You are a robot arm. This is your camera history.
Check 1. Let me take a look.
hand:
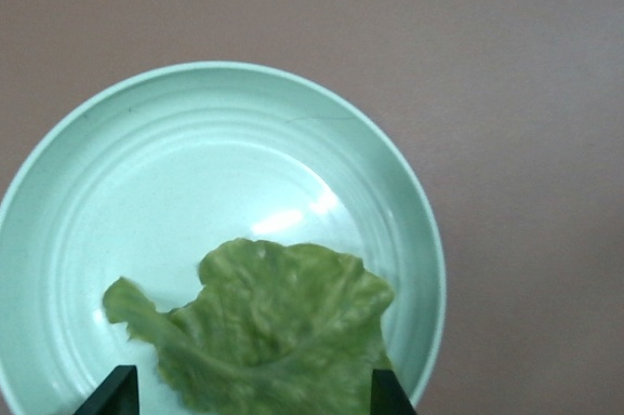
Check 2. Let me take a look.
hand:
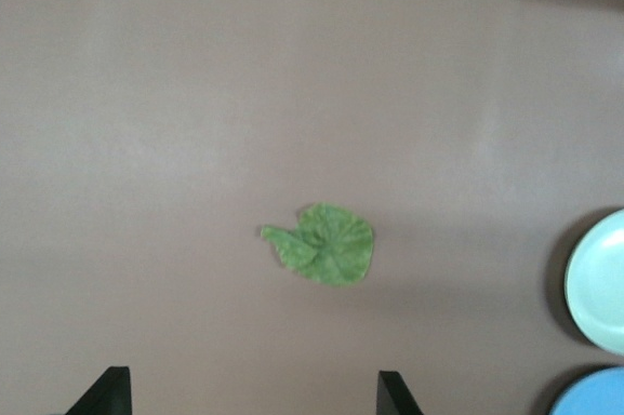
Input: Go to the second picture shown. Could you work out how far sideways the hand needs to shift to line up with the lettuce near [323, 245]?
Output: right 66mm
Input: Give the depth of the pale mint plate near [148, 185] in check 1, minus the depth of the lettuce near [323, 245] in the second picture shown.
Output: -352mm
